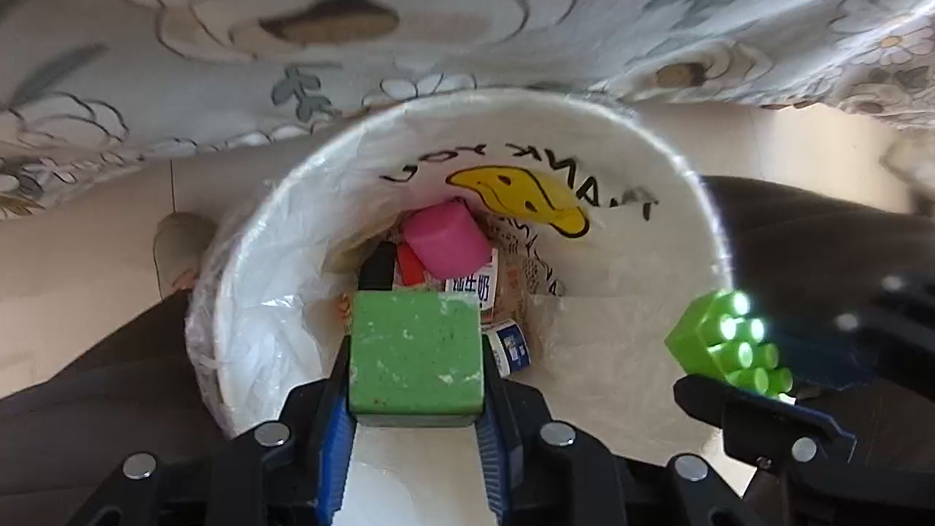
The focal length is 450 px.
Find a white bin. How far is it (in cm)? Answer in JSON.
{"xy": [596, 376], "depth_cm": 27.2}
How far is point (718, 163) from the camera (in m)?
0.49
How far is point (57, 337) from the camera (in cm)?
39.2
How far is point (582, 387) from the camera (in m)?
0.28
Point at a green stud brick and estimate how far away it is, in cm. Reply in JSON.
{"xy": [725, 343], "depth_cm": 10.0}
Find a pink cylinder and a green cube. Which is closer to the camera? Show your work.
Pink cylinder: at (446, 238), depth: about 38.9 cm
Green cube: at (414, 353), depth: about 9.4 cm
Comparison: 9.4 < 38.9
Answer: green cube
